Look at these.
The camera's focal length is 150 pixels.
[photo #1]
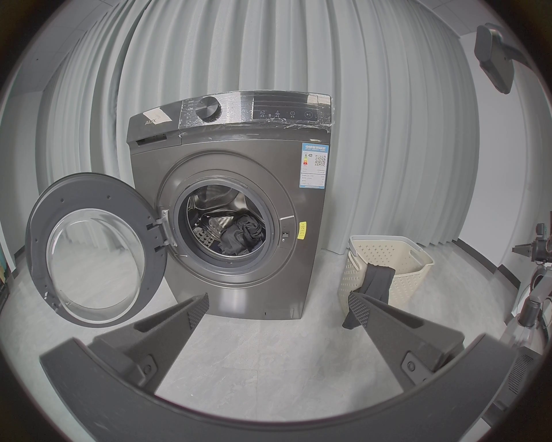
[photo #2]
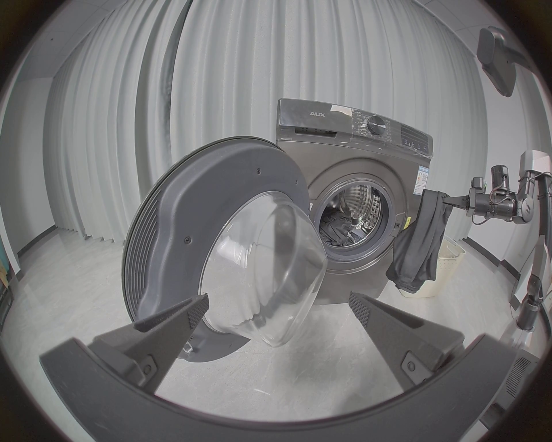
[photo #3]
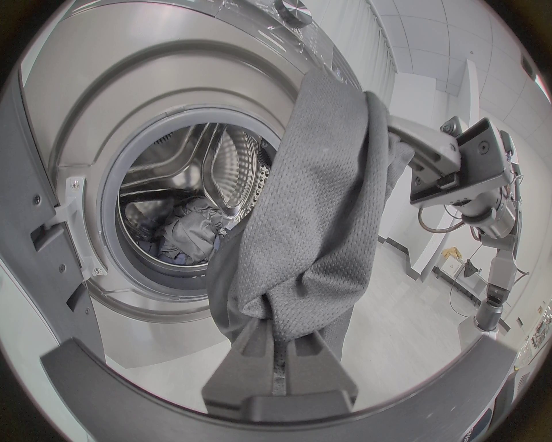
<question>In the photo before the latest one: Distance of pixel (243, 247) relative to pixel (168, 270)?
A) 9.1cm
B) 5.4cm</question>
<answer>A</answer>
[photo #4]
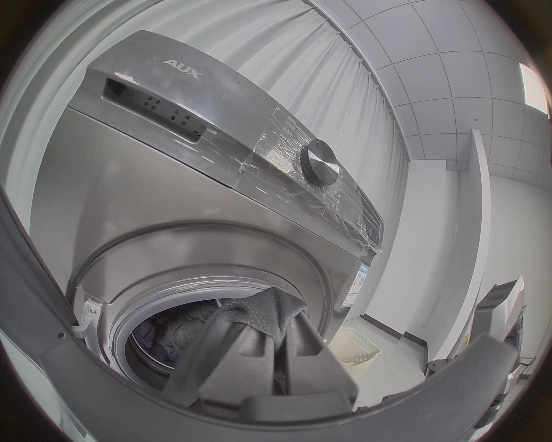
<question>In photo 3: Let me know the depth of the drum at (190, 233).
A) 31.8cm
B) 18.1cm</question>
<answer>A</answer>
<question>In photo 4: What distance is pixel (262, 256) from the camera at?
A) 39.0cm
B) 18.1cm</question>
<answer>B</answer>
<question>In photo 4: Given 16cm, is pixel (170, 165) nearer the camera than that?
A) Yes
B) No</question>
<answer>A</answer>
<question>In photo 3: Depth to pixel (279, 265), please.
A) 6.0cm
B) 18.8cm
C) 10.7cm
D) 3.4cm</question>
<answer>A</answer>
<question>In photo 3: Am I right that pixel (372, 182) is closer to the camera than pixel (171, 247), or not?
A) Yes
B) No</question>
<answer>A</answer>
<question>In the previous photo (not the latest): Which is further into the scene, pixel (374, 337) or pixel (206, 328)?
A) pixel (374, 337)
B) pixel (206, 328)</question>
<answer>A</answer>
